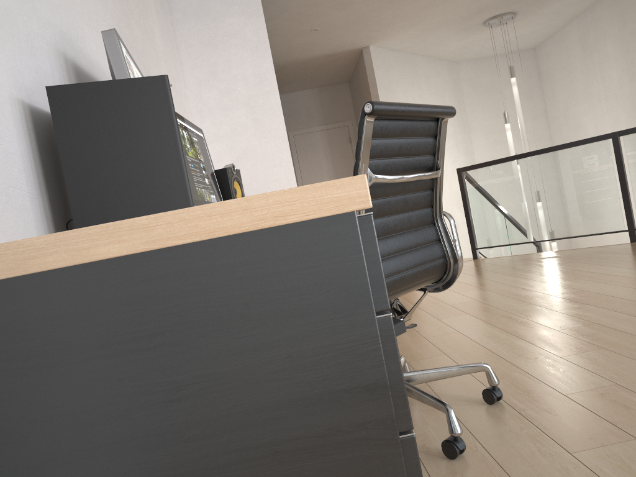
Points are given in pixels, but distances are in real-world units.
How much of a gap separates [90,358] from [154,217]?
0.60ft

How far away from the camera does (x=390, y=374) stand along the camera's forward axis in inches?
26.7

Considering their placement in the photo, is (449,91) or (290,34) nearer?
(290,34)

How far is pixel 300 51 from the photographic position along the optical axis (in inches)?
252

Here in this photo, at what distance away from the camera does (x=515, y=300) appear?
3.43 metres

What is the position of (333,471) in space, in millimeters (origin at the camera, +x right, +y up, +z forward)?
(18, -283, 670)

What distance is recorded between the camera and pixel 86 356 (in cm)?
65

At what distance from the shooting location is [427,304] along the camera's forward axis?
386cm

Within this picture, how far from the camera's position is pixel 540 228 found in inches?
215

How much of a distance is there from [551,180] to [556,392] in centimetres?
394

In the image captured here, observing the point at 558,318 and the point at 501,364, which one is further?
the point at 558,318

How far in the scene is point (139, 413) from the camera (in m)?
0.66

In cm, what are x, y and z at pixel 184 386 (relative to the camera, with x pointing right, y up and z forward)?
(-16, -18, 66)

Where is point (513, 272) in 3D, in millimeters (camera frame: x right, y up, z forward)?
(1616, -280, 4558)

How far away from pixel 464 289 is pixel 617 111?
13.3 ft

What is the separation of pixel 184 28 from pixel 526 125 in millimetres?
6295

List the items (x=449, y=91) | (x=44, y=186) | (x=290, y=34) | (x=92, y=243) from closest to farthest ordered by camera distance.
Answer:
(x=92, y=243)
(x=44, y=186)
(x=290, y=34)
(x=449, y=91)

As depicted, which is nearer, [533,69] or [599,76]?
[599,76]

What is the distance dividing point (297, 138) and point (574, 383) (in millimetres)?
6754

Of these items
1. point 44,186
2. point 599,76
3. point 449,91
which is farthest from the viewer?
point 449,91

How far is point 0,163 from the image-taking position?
1000 mm

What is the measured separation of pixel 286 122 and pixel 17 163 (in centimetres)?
732

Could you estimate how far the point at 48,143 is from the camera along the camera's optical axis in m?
1.23
